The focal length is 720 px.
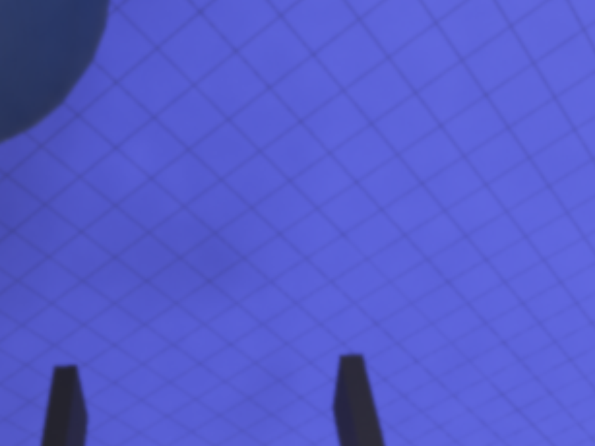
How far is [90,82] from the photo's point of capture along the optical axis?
0.355 feet

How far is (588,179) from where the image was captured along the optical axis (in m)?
0.140

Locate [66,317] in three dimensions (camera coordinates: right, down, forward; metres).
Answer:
(-0.046, 0.019, 0.139)

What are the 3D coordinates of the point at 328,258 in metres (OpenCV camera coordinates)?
(0.006, 0.007, 0.141)

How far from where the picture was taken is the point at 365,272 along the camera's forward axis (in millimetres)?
145

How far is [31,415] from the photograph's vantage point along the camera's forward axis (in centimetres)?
15.6

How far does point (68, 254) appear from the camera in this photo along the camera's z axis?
0.129 m

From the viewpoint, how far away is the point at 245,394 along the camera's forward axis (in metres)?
0.164

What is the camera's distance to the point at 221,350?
0.153 meters

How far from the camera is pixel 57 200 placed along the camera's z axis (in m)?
0.121

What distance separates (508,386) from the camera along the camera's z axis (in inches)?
7.00
